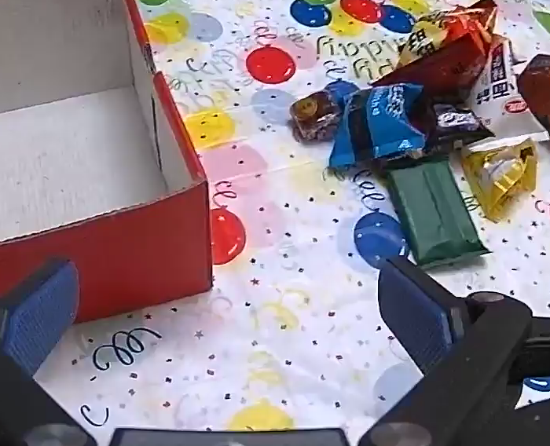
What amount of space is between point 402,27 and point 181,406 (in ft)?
1.338

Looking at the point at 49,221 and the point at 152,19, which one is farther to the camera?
the point at 152,19

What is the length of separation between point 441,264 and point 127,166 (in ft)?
0.743

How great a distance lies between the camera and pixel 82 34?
405 millimetres

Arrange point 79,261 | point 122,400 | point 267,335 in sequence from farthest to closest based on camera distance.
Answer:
point 267,335, point 122,400, point 79,261

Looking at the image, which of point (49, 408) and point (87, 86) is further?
point (87, 86)

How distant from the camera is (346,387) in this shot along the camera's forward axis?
1.073 feet

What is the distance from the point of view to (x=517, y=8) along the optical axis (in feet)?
1.921

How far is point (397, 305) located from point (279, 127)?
32.7cm

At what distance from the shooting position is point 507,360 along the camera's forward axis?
84 millimetres

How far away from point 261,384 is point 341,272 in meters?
0.091

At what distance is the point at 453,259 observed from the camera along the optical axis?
375 millimetres

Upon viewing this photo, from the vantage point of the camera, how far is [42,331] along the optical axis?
114mm

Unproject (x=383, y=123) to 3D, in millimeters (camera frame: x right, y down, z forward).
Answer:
(76, -68, 402)

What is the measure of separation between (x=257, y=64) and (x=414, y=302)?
1.315ft

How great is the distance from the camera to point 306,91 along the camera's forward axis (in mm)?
473

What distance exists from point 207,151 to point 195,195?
0.156m

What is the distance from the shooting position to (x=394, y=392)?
326mm

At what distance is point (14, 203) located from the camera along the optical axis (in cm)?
38.2

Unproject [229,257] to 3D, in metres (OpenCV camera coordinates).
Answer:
(-0.028, 0.022, 0.373)

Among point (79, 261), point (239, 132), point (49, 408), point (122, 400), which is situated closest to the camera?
point (49, 408)

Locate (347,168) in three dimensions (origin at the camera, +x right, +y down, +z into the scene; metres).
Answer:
(0.053, -0.039, 0.425)

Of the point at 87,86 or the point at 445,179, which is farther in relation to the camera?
the point at 87,86
